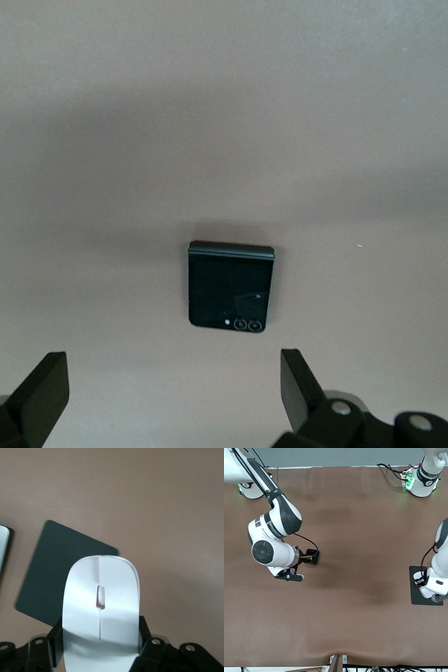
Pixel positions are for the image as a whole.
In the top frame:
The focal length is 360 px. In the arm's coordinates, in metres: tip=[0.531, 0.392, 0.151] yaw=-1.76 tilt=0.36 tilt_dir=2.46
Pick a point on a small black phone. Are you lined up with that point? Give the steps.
Small black phone: pixel (231, 284)
Going straight down, the gripper lands at: (214, 221)
Error right in the image: about 0.017 m
Error up in the image: about -0.051 m
Image right, in the arm's axes = (cos(yaw), sin(yaw)) = (cos(-1.76), sin(-1.76)) = (-0.188, -0.982)
Image up, in the arm's axes = (-sin(yaw), cos(yaw)) = (0.982, -0.188)
Move = error right * image right + error up * image up = 0.017 * (-0.188, -0.982) + (-0.051) * (0.982, -0.188) = (-0.053, -0.007) m
Target = tip + move = (0.531, 0.392) + (-0.053, -0.007) = (0.478, 0.385) m
Length of the move = sqrt((-0.053)^2 + (-0.007)^2) = 0.053 m
Lined up (within 0.02 m)? 0.053 >= 0.02, so no
